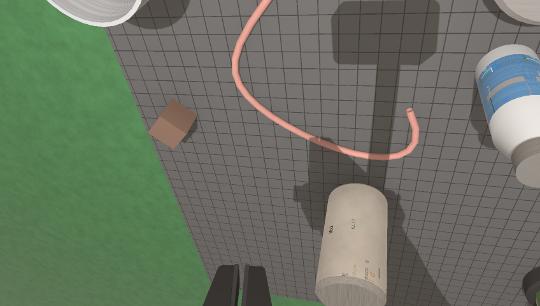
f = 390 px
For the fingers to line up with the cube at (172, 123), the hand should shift 93mm left.
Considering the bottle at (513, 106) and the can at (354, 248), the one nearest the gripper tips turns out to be the bottle.
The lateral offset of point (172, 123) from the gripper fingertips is 93mm left.
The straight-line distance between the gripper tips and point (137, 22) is 291mm.
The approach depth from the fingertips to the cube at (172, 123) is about 239mm.
